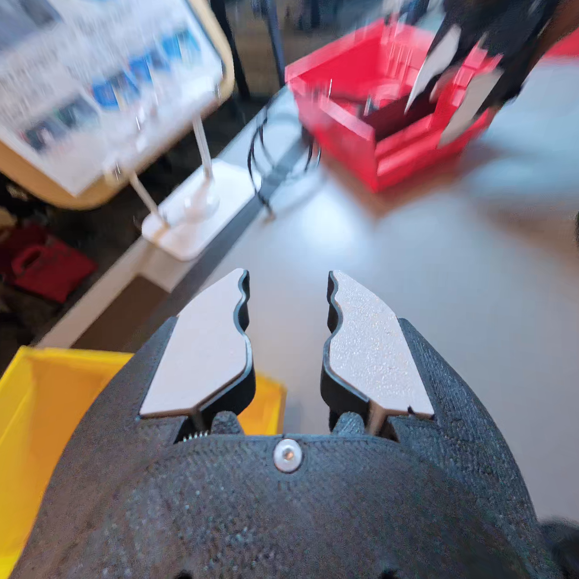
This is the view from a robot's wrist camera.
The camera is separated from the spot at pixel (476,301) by 0.29 m.
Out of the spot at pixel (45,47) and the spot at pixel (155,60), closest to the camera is the spot at pixel (45,47).
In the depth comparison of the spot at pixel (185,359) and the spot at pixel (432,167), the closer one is the spot at pixel (185,359).
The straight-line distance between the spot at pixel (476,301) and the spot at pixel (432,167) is 0.25 m.
